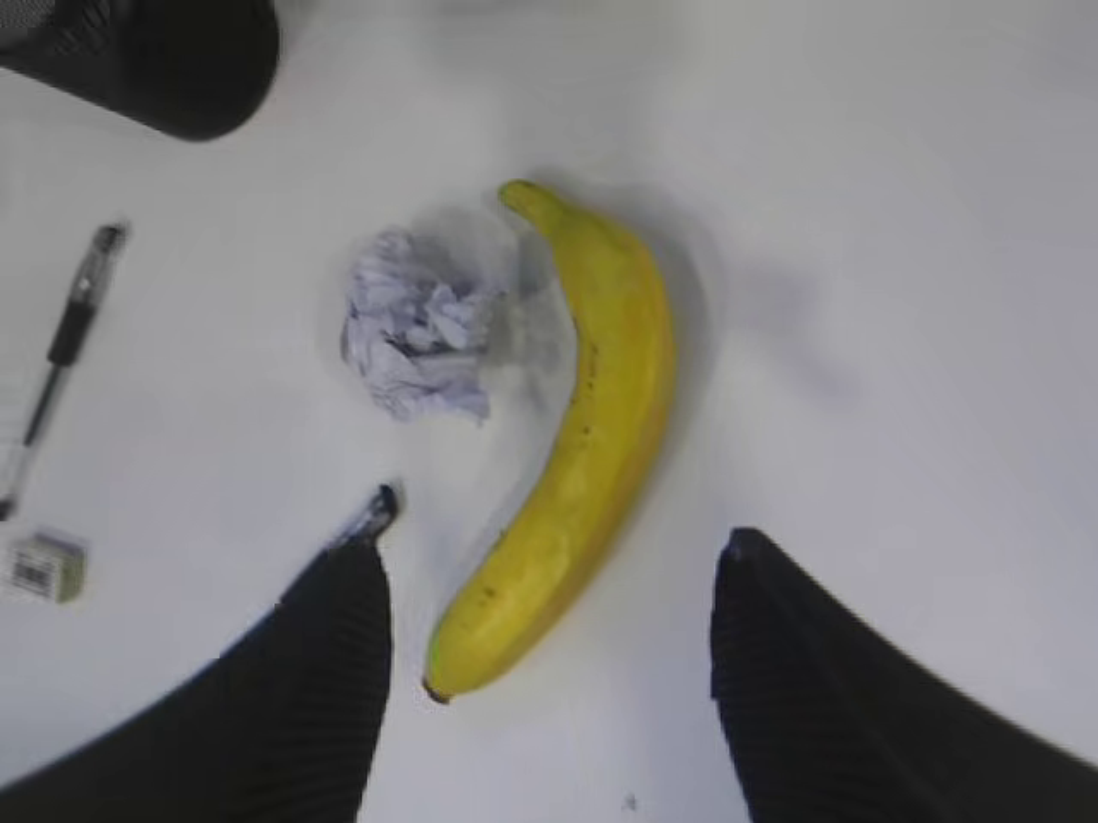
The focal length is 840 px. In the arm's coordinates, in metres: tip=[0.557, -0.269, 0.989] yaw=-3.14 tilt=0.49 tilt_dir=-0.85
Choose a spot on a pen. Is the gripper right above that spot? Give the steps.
Pen: at (93, 275)
Going straight down, the gripper lands at: (711, 416)
Gap right in the picture: about -0.282 m
Gap up in the picture: about 0.056 m
Picture right, in the arm's axes = (cos(yaw), sin(yaw)) = (cos(-3.14), sin(-3.14)) = (-1.000, -0.002)
Picture up, in the arm's axes = (-sin(yaw), cos(yaw)) = (0.002, -1.000)
Move = gap right * picture right + gap up * picture up = -0.282 * (-1.000, -0.002) + 0.056 * (0.002, -1.000) = (0.282, -0.055) m
New position = tip + move = (0.557, -0.269) + (0.282, -0.055) = (0.839, -0.324) m
Length of the move = sqrt(0.282^2 + (-0.055)^2) = 0.287 m
Lined up (within 0.02 m)? 0.287 >= 0.02, so no
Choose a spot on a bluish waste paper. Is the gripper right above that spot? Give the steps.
Bluish waste paper: at (421, 312)
Going straight down, the gripper lands at: (711, 416)
Gap right in the picture: about -0.101 m
Gap up in the picture: about 0.038 m
Picture right, in the arm's axes = (cos(yaw), sin(yaw)) = (cos(-3.14), sin(-3.14)) = (-1.000, -0.002)
Picture up, in the arm's axes = (-sin(yaw), cos(yaw)) = (0.002, -1.000)
Move = gap right * picture right + gap up * picture up = -0.101 * (-1.000, -0.002) + 0.038 * (0.002, -1.000) = (0.101, -0.038) m
New position = tip + move = (0.557, -0.269) + (0.101, -0.038) = (0.658, -0.307) m
Length of the move = sqrt(0.101^2 + (-0.038)^2) = 0.108 m
Lined up (within 0.02 m)? 0.108 >= 0.02, so no
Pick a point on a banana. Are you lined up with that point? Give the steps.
Banana: at (542, 561)
Going straight down, the gripper lands at: (711, 416)
Gap right in the picture: about -0.052 m
Gap up in the picture: about -0.048 m
Picture right, in the arm's axes = (cos(yaw), sin(yaw)) = (cos(-3.14), sin(-3.14)) = (-1.000, -0.002)
Picture up, in the arm's axes = (-sin(yaw), cos(yaw)) = (0.002, -1.000)
Move = gap right * picture right + gap up * picture up = -0.052 * (-1.000, -0.002) + (-0.048) * (0.002, -1.000) = (0.052, 0.048) m
New position = tip + move = (0.557, -0.269) + (0.052, 0.048) = (0.609, -0.221) m
Length of the move = sqrt(0.052^2 + 0.048^2) = 0.071 m
Lined up (within 0.02 m)? 0.071 >= 0.02, so no
